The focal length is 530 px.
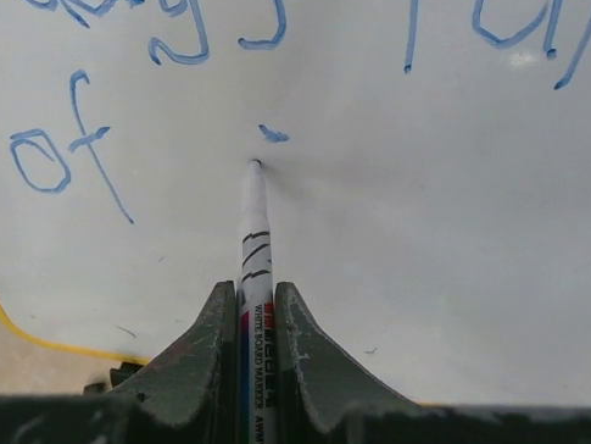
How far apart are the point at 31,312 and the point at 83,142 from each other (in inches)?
5.71

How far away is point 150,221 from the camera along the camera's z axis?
0.220 meters

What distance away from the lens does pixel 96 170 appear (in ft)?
0.665

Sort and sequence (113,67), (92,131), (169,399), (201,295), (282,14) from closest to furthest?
(169,399) → (282,14) → (113,67) → (92,131) → (201,295)

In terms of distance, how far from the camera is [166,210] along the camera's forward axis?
21.3 centimetres

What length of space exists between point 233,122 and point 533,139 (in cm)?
9.4

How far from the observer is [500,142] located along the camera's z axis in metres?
0.164

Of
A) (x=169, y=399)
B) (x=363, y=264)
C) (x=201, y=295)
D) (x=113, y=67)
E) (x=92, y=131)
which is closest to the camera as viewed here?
(x=169, y=399)

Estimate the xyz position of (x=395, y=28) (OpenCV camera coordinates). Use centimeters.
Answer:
(2.7, -5.3, 14.5)

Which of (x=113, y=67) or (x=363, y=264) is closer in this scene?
(x=113, y=67)

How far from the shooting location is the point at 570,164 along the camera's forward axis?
16.6cm

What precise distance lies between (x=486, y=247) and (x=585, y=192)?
3.8cm

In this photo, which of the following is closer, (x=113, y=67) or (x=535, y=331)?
(x=113, y=67)

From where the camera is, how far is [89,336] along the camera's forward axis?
0.299m

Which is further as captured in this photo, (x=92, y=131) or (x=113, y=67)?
(x=92, y=131)

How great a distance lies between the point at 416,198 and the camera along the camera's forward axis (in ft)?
0.609

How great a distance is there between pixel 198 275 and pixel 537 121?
0.499 ft

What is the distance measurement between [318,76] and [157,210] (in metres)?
0.093

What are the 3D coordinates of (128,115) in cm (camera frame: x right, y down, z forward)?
(-5.8, -3.7, 18.1)

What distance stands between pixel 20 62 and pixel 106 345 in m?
0.182

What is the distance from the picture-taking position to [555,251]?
192 mm

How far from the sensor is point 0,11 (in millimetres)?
160

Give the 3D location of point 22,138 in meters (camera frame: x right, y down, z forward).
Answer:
(-0.105, -0.032, 0.197)
